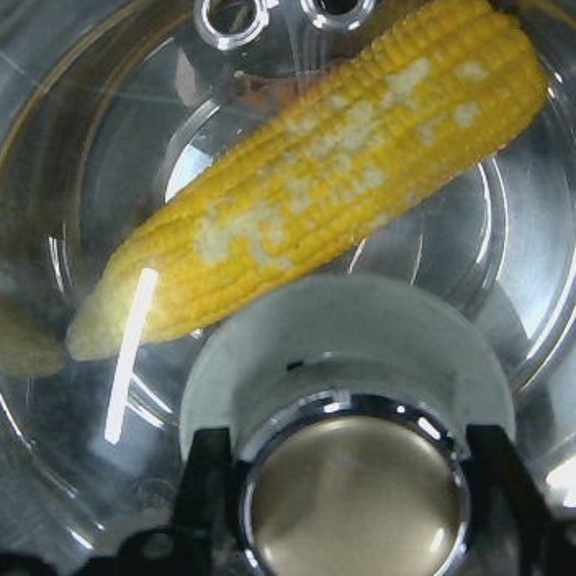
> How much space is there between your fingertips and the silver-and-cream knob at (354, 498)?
2.2 centimeters
